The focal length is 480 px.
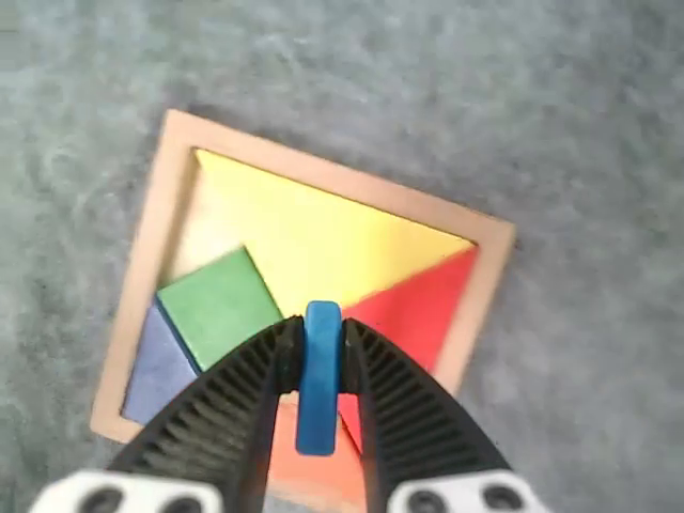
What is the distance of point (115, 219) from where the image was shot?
18.5 cm

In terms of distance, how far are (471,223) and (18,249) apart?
17.2 centimetres

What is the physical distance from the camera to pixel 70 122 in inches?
7.10

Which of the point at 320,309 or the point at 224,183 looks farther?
the point at 224,183

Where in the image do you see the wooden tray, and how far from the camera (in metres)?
[488, 281], 0.166 metres

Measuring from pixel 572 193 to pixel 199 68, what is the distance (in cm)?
13.7

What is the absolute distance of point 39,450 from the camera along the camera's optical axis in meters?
0.204

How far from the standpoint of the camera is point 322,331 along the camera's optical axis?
126mm

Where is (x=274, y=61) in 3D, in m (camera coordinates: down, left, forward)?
(-0.066, 0.022, 0.170)

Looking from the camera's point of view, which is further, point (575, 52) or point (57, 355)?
point (57, 355)

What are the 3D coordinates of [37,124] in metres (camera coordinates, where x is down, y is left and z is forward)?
(-0.047, 0.111, 0.182)

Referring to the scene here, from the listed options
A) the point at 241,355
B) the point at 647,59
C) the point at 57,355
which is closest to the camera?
the point at 241,355

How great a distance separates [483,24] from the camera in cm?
16.1

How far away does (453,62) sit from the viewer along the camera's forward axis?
164 mm

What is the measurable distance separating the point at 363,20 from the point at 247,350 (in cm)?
11.8

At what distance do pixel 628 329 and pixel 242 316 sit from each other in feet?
0.453

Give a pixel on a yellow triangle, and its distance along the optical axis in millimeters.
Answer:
(320, 239), 170 millimeters

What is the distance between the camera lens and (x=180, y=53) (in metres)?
0.172

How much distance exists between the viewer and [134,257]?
178 mm
